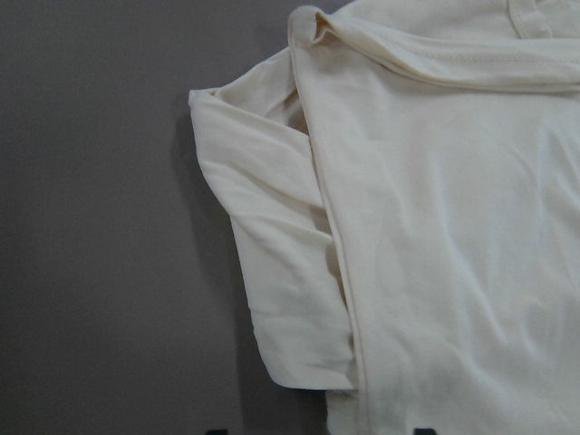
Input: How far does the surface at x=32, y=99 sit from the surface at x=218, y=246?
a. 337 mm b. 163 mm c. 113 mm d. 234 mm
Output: c
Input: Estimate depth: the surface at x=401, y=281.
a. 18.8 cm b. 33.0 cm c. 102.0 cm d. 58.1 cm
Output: a
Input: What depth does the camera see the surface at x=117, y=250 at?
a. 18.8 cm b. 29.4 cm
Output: a
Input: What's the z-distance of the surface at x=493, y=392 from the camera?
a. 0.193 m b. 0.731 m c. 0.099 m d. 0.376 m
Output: a
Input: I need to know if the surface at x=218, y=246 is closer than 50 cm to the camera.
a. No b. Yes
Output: b
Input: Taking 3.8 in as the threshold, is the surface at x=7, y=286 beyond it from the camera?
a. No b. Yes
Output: b
